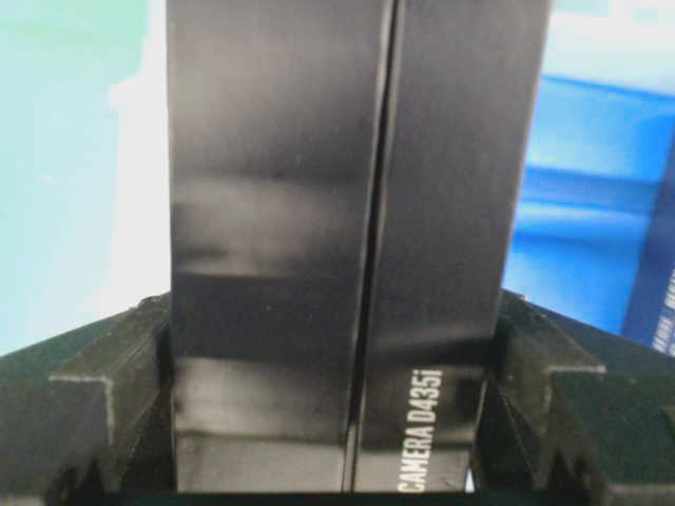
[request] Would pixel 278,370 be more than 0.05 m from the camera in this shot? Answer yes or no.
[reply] yes
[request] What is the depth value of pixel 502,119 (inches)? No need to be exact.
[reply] 4 in
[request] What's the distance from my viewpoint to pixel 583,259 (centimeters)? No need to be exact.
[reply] 35 cm
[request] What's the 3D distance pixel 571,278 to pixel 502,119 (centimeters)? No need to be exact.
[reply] 28 cm
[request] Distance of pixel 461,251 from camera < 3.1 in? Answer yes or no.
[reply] no
